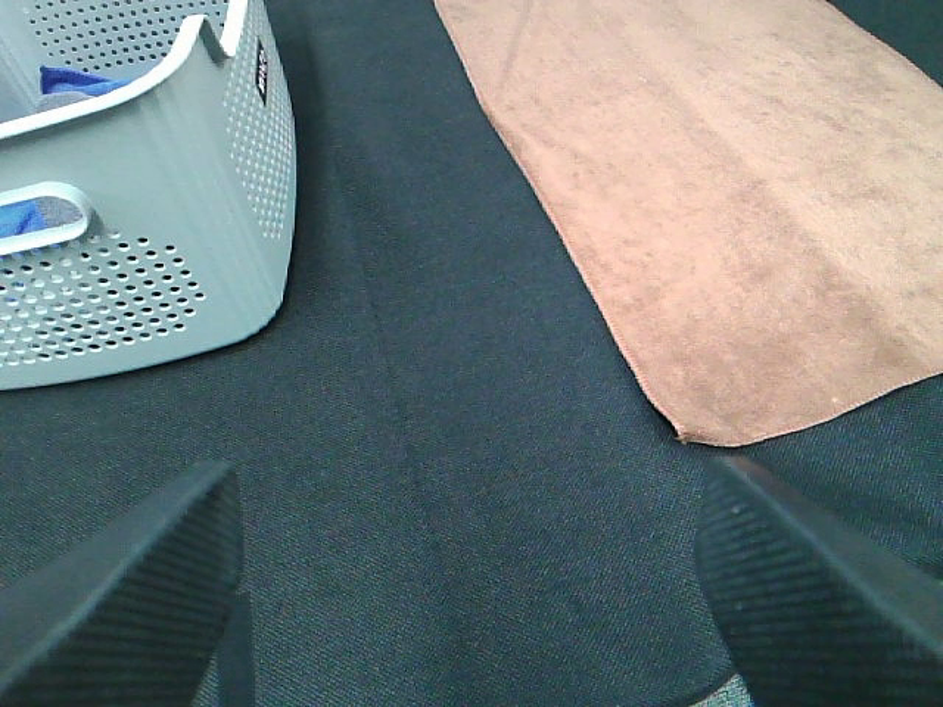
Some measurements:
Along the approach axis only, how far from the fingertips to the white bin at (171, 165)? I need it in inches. 10.3 inches more.
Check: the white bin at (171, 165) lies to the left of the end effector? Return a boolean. True
